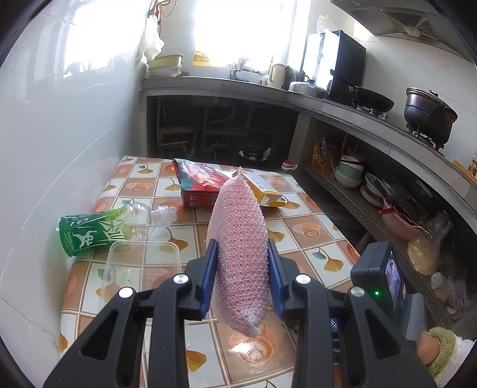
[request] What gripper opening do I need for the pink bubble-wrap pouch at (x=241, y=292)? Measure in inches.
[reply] Around 1.1 in.
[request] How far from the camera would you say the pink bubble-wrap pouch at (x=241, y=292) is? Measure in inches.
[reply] Around 3.3 in.
